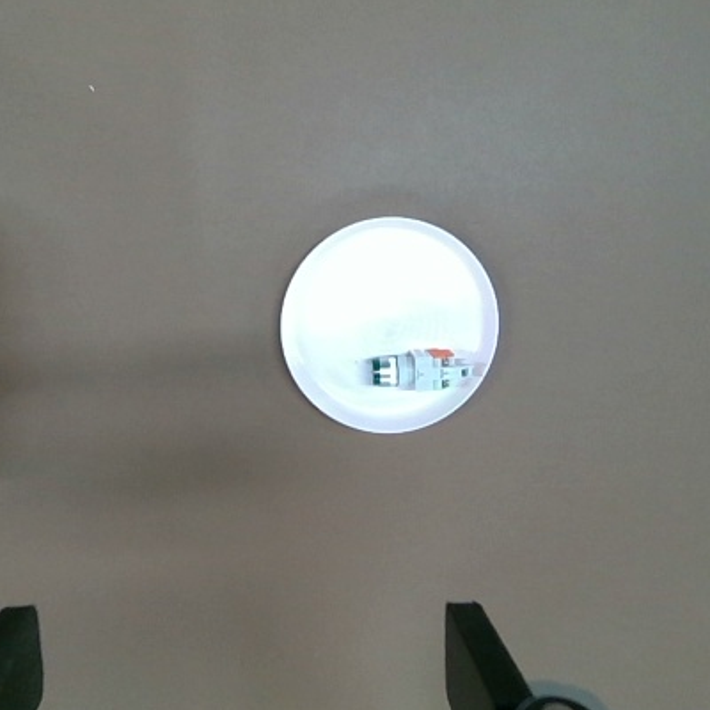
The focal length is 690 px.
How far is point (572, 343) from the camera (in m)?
0.598
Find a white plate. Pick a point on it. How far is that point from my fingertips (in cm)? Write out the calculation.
Where the fingertips would meet: at (243, 615), depth ≈ 16.4 cm
White plate: at (393, 286), depth ≈ 59.0 cm
Forward = object depth - fingertip depth = 59.0 - 16.4 = 42.6 cm
Right of the fingertips ≈ 10.0 cm
Down from the fingertips ≈ -12.7 cm
Total distance = √(forward² + right² + down²) = √(42.6² + 10.0² + (-12.7)²) = 45.6 cm
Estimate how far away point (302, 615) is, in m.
0.651
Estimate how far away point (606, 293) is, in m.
0.590
